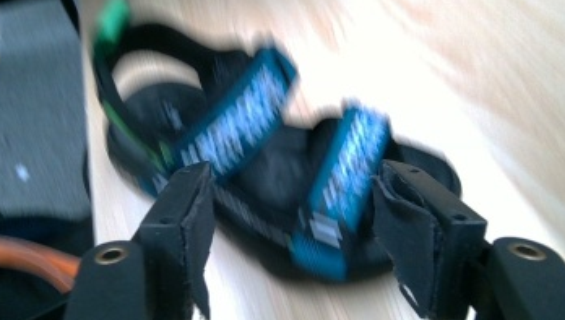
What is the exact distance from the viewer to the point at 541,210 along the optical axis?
0.620 ft

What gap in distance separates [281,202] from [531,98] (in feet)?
0.581

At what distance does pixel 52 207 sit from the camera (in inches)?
34.24

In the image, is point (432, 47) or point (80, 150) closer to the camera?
point (432, 47)

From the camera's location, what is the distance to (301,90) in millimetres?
238

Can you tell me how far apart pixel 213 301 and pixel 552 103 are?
0.759 ft

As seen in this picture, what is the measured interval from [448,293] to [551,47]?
249 millimetres

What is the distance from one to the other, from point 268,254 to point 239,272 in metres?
0.027

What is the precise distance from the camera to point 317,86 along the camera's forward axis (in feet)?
0.783

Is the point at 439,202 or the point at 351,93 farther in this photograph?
the point at 351,93

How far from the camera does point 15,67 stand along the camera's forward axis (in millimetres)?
1135

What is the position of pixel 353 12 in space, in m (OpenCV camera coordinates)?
(0.054, -0.114, 0.275)

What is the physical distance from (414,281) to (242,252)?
0.382ft

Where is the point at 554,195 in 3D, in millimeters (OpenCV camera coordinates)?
(144, 19, 193)

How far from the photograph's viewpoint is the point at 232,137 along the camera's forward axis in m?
0.160

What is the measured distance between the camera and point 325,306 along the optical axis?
0.170 metres

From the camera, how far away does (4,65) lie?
1.141m

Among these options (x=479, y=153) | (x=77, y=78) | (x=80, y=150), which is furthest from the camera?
(x=77, y=78)

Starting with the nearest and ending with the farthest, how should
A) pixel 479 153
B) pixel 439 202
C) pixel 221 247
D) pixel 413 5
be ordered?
pixel 439 202 < pixel 221 247 < pixel 479 153 < pixel 413 5

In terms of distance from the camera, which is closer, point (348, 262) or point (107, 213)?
point (348, 262)

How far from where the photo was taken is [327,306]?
17.0 centimetres

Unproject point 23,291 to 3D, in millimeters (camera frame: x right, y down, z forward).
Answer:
(-179, 91, 233)

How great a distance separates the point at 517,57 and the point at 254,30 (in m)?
0.184
